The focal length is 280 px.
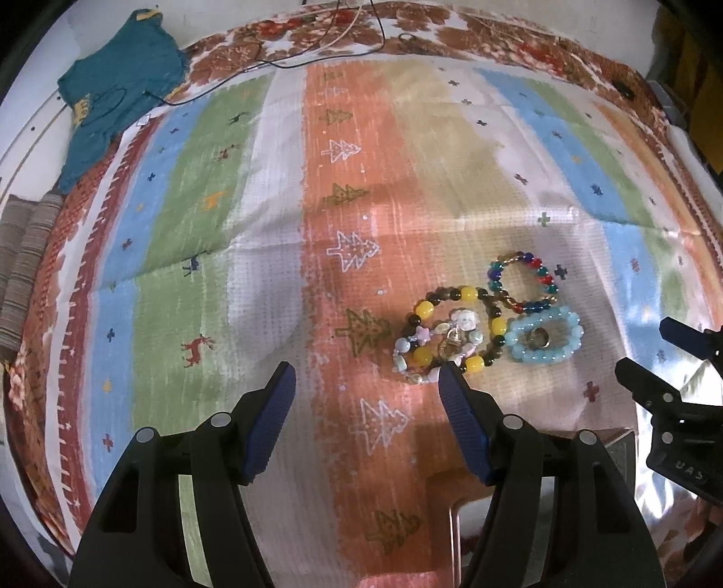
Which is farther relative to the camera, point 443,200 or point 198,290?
point 443,200

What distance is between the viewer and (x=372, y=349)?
19.6 cm

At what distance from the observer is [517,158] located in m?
0.266

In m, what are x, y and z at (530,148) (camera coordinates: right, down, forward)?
(0.213, -0.195, 0.276)

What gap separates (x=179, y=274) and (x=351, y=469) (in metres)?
0.221

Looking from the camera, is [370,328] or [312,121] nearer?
[370,328]

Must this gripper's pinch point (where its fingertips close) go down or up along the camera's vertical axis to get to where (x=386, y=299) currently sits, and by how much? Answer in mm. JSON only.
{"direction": "up", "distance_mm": 34}

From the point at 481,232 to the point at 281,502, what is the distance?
0.886ft

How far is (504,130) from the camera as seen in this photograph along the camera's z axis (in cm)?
28.8

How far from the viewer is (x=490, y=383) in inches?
7.36

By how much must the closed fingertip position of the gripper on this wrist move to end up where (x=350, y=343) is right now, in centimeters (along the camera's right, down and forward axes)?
(-1.1, -0.2, 6.6)

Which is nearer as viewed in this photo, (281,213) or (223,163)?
(281,213)

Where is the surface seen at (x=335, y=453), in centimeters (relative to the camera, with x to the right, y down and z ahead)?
(-2.0, 10.3, 16.3)

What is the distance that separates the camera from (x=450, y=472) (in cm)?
16.4

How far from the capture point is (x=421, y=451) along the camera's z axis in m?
0.170

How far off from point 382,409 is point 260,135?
33.0 cm

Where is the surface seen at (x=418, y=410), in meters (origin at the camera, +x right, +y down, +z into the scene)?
(0.036, 0.078, 0.181)

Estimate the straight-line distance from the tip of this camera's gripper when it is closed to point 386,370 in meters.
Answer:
0.063

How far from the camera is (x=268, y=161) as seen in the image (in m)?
0.267

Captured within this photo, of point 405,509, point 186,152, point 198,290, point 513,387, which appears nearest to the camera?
point 405,509

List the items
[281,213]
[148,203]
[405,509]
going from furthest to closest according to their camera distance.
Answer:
[148,203], [281,213], [405,509]

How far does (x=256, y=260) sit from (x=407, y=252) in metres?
0.126

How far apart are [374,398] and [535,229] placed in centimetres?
21.4

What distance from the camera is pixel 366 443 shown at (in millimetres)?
168

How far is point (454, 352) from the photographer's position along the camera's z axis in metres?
0.194

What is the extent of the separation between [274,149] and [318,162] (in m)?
0.062

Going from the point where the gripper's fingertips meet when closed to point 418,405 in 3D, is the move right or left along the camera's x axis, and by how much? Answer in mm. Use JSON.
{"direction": "right", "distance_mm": 37}
